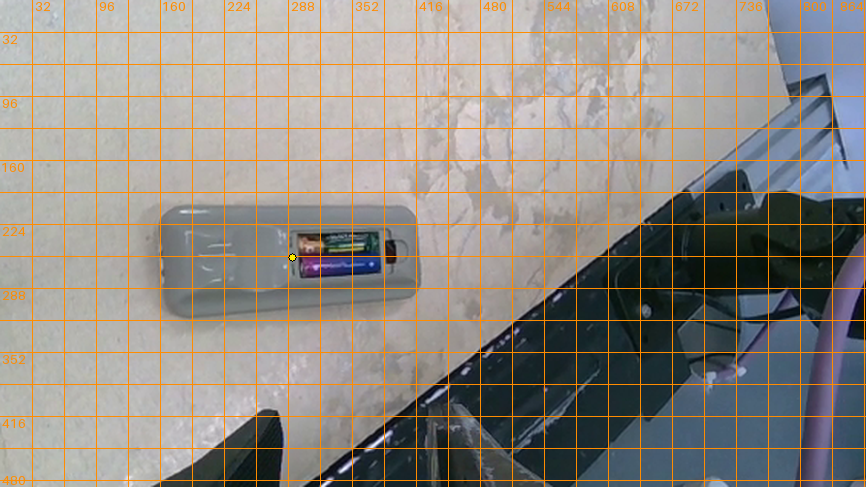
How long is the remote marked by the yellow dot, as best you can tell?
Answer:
roughly 12.8 cm
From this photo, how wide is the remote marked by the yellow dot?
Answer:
roughly 4.7 cm
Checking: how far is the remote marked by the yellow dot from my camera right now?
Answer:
roughly 30.5 cm
